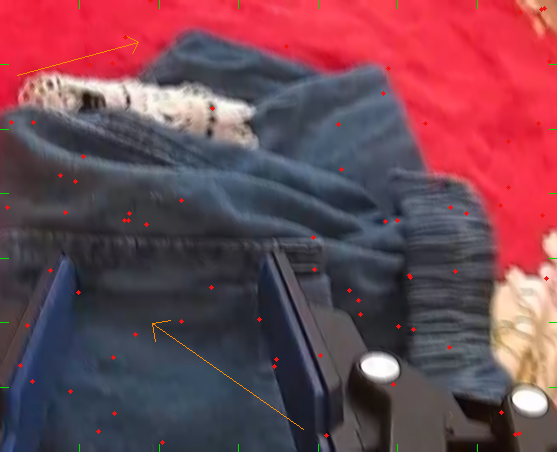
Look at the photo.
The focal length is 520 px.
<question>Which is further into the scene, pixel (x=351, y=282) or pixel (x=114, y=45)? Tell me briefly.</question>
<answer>Between pixel (x=351, y=282) and pixel (x=114, y=45), the object deeper in the scene is pixel (x=114, y=45).</answer>
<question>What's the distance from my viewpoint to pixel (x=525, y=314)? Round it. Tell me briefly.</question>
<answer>Seen from the camera, pixel (x=525, y=314) lies at a depth of 26 centimetres.</answer>
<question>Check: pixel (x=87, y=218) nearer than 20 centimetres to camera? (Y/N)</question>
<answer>Y</answer>
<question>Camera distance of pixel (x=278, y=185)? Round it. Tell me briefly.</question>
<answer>Measured from the camera, pixel (x=278, y=185) is 14 centimetres away.</answer>
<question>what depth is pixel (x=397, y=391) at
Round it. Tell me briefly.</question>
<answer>The camera is separated from pixel (x=397, y=391) by 8 centimetres.</answer>
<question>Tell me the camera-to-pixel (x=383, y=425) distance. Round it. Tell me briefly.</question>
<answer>From the lens, pixel (x=383, y=425) is about 7 centimetres away.</answer>
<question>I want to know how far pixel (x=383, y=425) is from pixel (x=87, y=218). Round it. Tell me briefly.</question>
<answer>Pixel (x=383, y=425) and pixel (x=87, y=218) sit about 8 centimetres from each other.</answer>
